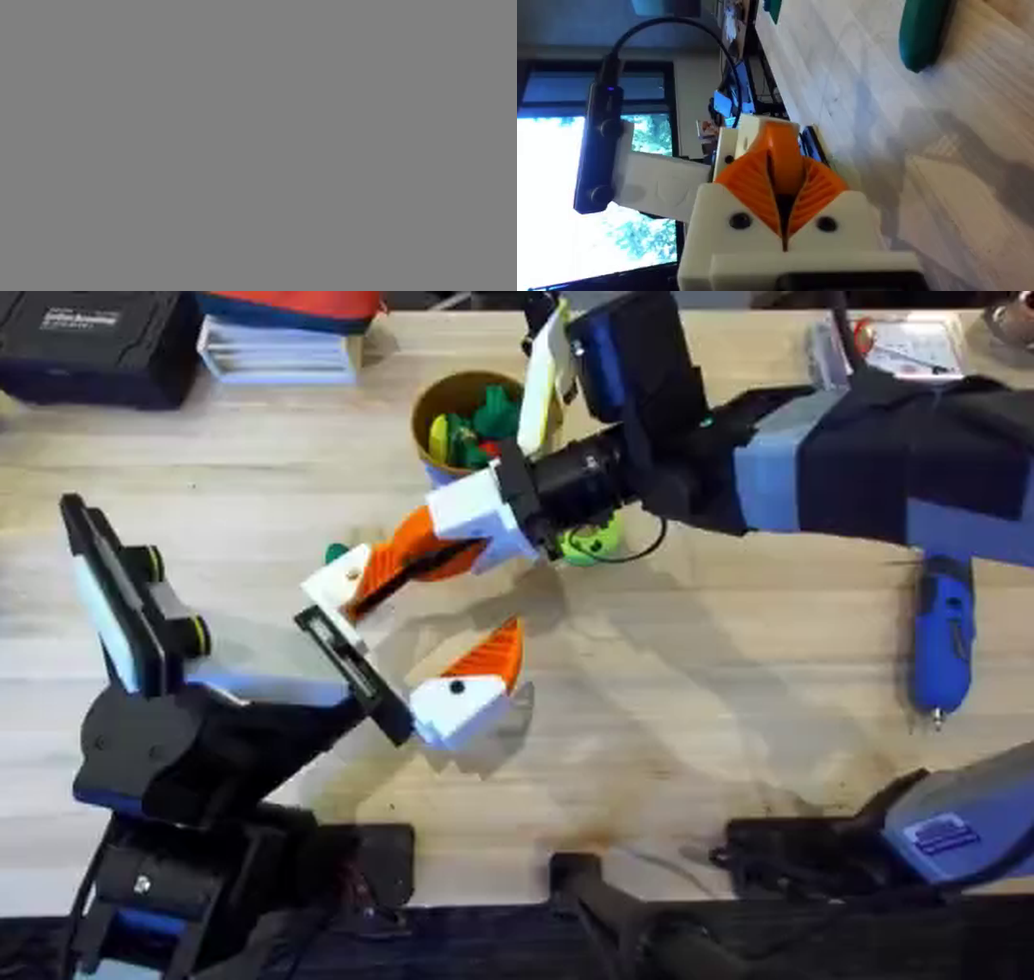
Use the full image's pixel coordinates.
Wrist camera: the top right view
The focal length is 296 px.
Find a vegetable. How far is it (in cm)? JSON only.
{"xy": [922, 33], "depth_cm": 24.9}
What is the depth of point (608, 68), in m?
0.258
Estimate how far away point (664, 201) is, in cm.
27.8
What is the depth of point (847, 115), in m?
0.406
